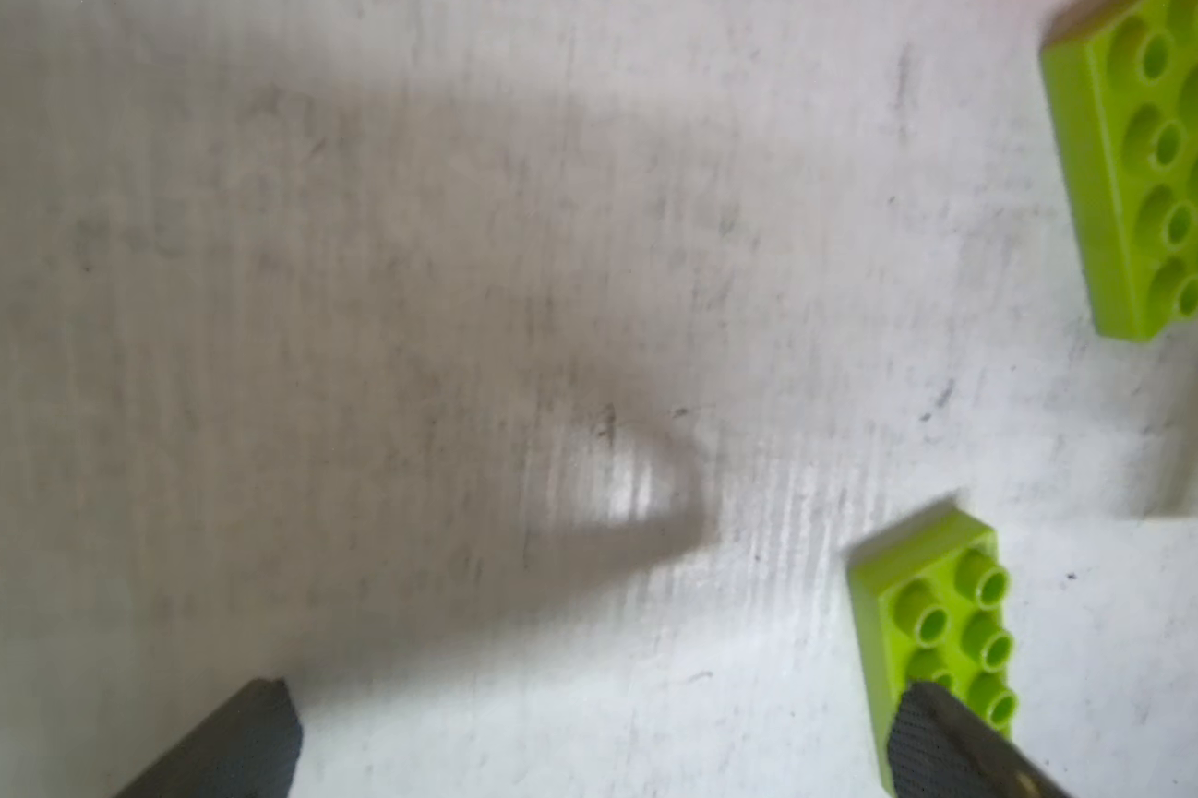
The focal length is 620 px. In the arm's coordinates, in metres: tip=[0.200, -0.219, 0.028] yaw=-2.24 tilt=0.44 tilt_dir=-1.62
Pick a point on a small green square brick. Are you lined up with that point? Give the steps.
Small green square brick: at (927, 582)
Going straight down, the gripper lands at: (558, 640)
Offset right in the picture ≈ 0.075 m
Offset up in the picture ≈ 0.001 m
Picture right, in the arm's axes = (cos(yaw), sin(yaw)) = (cos(-2.24), sin(-2.24)) = (-0.620, -0.784)
Picture up, in the arm's axes = (-sin(yaw), cos(yaw)) = (0.784, -0.620)
Move = offset right × picture right + offset up × picture up = 0.075 × (-0.620, -0.784) + 0.001 × (0.784, -0.620) = (-0.046, -0.059) m
Goal = tip + move = (0.200, -0.219) + (-0.046, -0.059) = (0.154, -0.278) m
Length of the move = √((-0.046)² + (-0.059)²) = 0.075 m
Lined up (within 0.02 m)? 0.075 ≥ 0.02, so no
